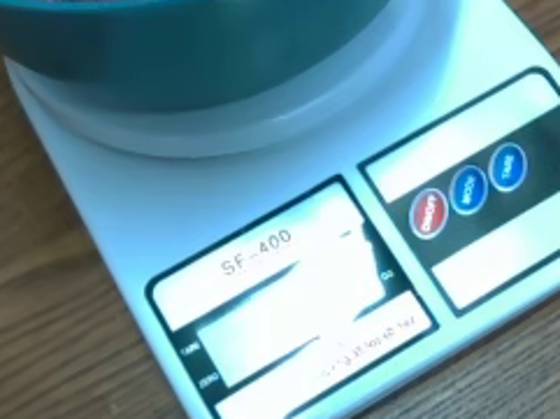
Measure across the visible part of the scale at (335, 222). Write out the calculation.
Actual size ~ 15.1 cm
Edges: (115, 278), (535, 38)
Size in pixels = sqrt((535 - 115)**2 + (278 - 38)**2) = 484 px
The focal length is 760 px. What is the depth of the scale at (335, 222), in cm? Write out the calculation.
Distance = focal length * actual size / size in pixels = 760 * 15.1 / 484 = 23.7 cm
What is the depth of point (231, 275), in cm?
22.2
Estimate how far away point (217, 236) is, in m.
0.23
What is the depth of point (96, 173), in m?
0.23
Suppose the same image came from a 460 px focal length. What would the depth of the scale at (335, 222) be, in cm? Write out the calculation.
Distance = focal length * actual size / size in pixels = 460 * 15.1 / 484 = 14.4 cm
